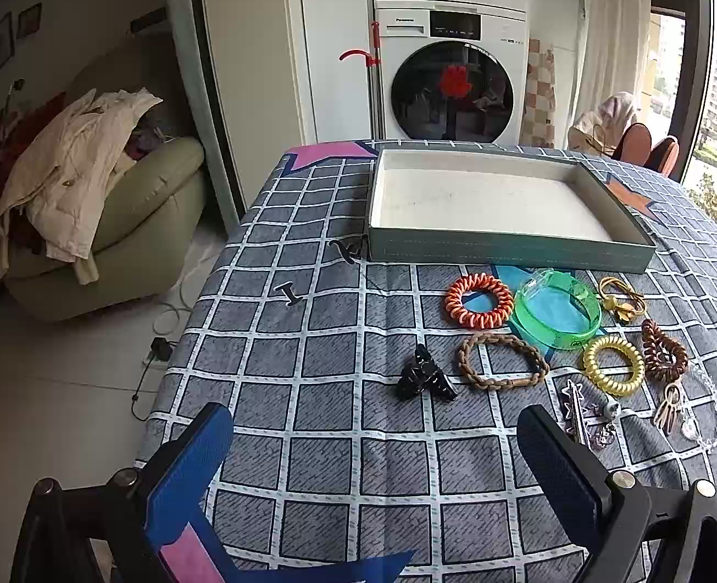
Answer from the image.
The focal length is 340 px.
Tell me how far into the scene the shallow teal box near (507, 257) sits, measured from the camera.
27.5 cm from the camera.
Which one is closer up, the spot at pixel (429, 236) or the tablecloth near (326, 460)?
the tablecloth near (326, 460)
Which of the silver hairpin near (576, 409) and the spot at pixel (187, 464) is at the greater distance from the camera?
It's the silver hairpin near (576, 409).
